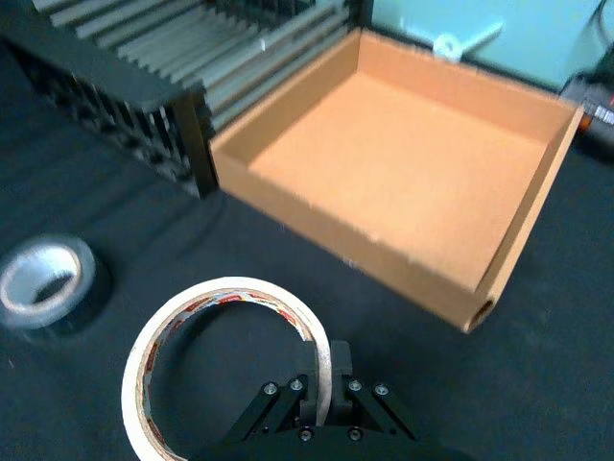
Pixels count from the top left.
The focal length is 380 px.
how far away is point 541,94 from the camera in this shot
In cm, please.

29.5 cm

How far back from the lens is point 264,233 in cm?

26.1 cm

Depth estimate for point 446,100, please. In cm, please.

34.1 cm

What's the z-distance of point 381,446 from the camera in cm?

11.2 cm

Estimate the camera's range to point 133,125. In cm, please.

29.1 cm

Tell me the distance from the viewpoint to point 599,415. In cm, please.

19.2 cm

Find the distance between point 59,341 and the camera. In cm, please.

21.6 cm

